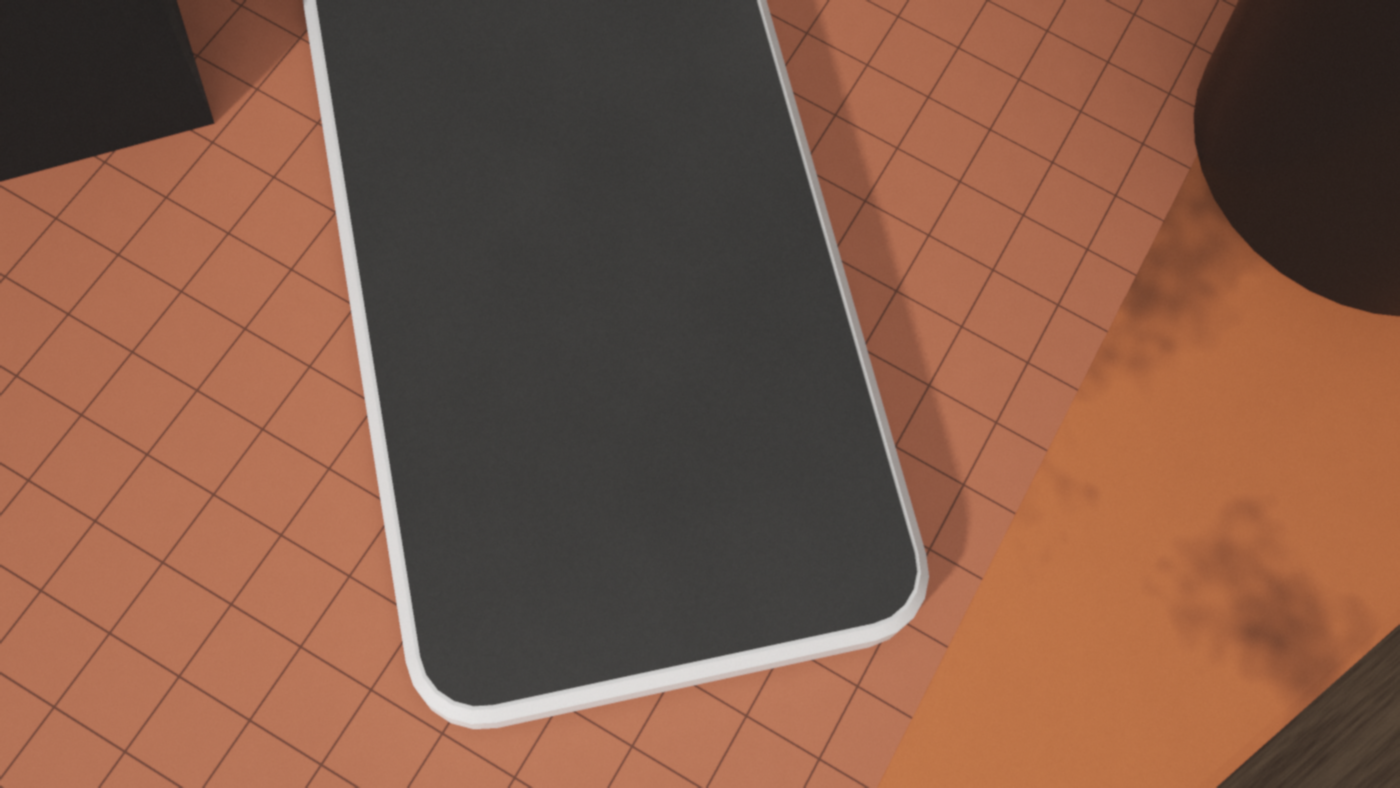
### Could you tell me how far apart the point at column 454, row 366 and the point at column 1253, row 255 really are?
Straight-line distance, the point at column 454, row 366 to the point at column 1253, row 255: 12.8 cm.

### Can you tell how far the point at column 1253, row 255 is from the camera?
Looking through the camera, the point at column 1253, row 255 is about 22.7 cm away.

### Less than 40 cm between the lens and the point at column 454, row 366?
Yes.

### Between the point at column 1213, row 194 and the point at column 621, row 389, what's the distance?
As the crow flies, the point at column 1213, row 194 to the point at column 621, row 389 is 10.4 cm.

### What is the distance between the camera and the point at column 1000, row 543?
The point at column 1000, row 543 sits 20.6 cm from the camera.

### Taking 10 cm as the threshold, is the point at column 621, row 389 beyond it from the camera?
Yes.

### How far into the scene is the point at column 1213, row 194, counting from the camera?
As far as I can tell, the point at column 1213, row 194 is 22.9 cm from the camera.

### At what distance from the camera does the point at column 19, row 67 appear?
The z-distance from the camera to the point at column 19, row 67 is 19.3 cm.

